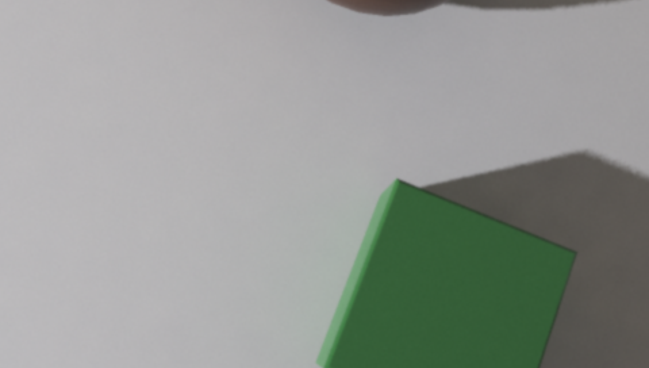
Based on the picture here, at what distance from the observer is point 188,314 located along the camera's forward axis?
0.527 feet

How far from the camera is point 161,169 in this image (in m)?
0.166

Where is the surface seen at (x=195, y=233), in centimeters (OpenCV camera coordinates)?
(-2.8, 1.1, 16.4)

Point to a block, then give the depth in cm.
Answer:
[448,310], 14.3 cm

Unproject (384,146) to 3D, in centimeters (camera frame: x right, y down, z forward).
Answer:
(1.4, -0.8, 17.1)

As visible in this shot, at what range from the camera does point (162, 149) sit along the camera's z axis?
167 millimetres

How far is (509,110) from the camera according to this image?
175 mm

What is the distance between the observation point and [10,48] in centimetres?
16.8

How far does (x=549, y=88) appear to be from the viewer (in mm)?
177

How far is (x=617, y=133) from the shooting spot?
0.176 m

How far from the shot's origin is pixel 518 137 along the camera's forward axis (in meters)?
0.174
